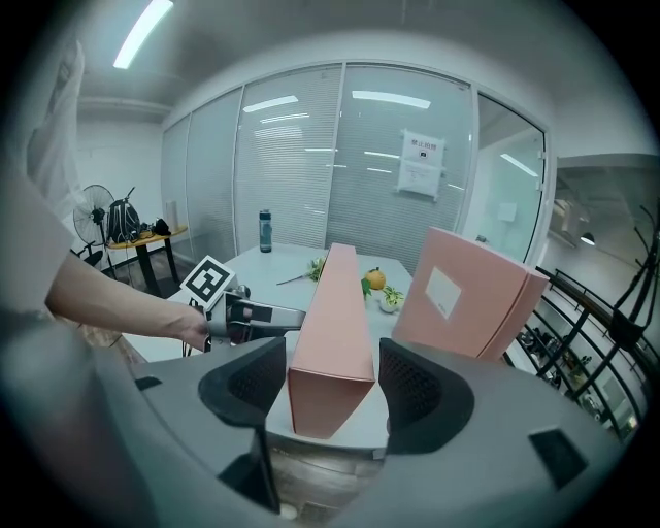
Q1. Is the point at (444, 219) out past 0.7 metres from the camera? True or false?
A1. true

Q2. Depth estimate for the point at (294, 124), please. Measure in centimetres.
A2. 108 centimetres

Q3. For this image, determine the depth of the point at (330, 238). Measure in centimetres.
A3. 139 centimetres

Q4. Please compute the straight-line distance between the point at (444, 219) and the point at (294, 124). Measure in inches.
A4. 60 inches

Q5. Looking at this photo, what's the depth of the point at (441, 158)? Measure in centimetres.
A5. 89 centimetres

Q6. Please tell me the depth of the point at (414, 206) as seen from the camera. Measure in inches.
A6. 43 inches

